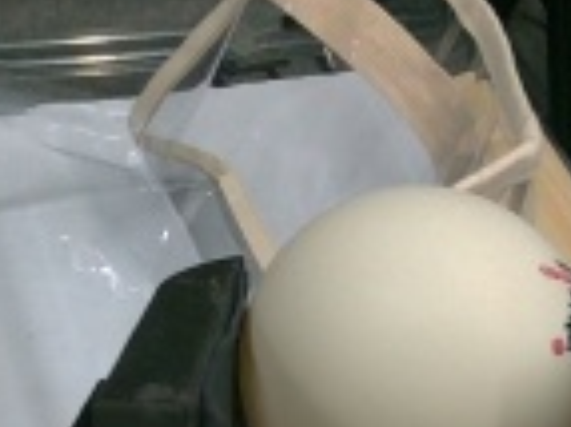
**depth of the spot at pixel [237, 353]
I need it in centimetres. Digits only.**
9.2

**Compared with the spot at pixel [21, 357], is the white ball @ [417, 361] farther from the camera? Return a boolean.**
False

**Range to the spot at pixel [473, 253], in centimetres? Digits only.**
8.9

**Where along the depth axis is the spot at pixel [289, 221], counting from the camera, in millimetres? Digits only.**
445

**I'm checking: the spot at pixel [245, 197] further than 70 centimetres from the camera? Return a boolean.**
False

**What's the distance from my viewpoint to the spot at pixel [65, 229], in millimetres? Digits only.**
416

